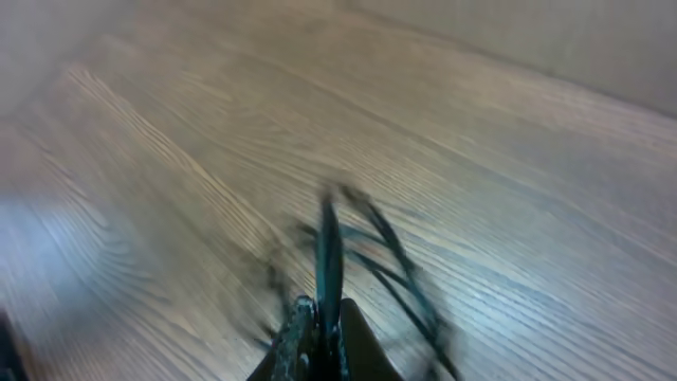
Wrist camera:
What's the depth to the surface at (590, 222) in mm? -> Approx. 365 millimeters
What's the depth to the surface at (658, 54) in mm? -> Approx. 351 millimeters
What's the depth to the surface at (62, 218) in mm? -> Approx. 575 millimeters
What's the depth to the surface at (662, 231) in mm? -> Approx. 345 millimeters
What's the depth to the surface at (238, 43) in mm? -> Approx. 643 millimeters
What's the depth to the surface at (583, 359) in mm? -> Approx. 319 millimeters
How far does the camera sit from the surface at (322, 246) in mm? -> Approx. 431 millimeters
